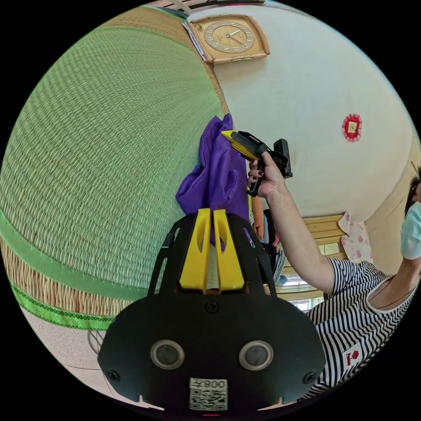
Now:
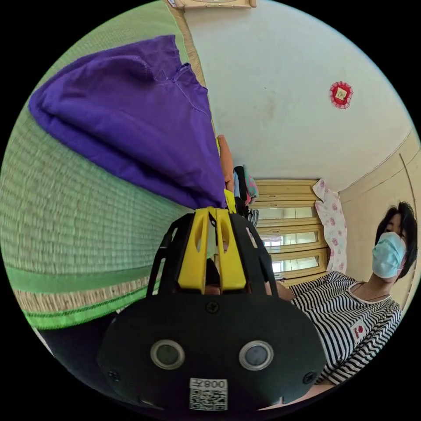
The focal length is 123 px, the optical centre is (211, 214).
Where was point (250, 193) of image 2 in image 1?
[277, 233]
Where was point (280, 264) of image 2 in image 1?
[308, 302]
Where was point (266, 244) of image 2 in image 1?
[293, 283]
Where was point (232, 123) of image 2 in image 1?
hidden
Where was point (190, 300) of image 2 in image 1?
on the gripper
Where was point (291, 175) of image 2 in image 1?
[317, 213]
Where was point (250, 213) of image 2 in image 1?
[278, 253]
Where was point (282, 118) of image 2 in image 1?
[304, 163]
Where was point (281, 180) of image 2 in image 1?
[307, 219]
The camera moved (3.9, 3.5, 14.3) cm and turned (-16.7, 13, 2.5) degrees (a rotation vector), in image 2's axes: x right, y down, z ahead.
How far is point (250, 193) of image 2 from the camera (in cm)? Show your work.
Same point in image 1: (277, 233)
Lens distortion: too large to triangulate
Depth by eye ≈ 126.8 cm
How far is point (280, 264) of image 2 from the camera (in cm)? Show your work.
Same point in image 1: (308, 302)
Lens distortion: too large to triangulate
Depth by eye ≈ 147.4 cm
